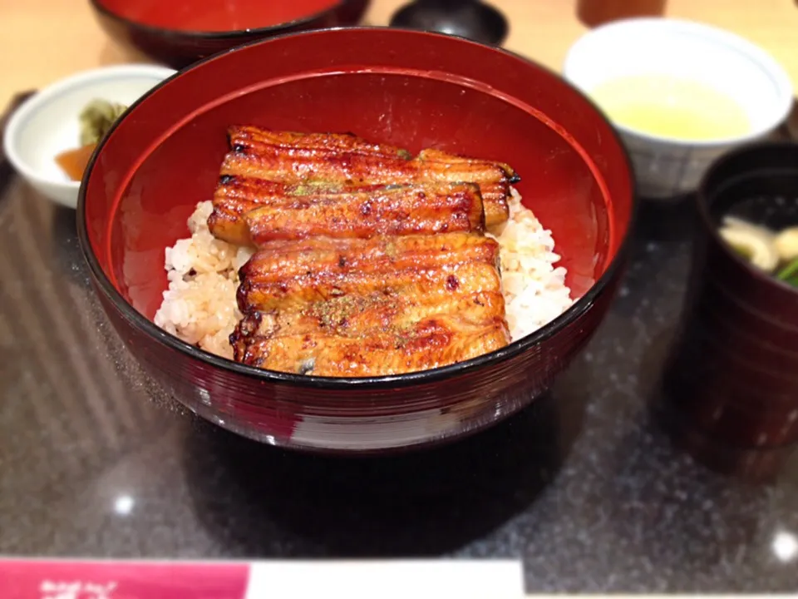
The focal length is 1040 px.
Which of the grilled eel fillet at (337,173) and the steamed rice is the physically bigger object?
steamed rice
